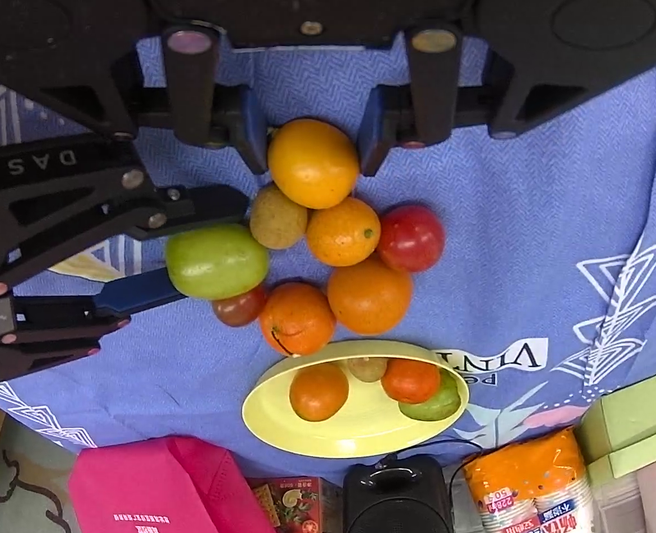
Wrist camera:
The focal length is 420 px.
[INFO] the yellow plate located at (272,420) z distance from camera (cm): 35.2
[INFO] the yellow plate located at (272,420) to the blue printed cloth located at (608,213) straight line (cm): 30.8
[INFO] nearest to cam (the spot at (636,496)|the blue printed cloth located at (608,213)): blue printed cloth located at (608,213)
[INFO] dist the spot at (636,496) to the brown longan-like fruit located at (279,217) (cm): 58.9
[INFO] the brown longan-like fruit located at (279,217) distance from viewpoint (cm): 16.9
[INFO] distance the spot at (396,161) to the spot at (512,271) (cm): 10.1
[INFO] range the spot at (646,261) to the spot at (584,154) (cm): 11.4
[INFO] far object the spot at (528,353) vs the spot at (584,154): spot at (528,353)
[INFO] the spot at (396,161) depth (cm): 17.0
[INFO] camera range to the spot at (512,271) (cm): 21.8
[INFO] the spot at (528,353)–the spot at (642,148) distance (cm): 17.4
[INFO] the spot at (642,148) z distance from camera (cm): 15.5
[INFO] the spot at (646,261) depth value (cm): 21.3
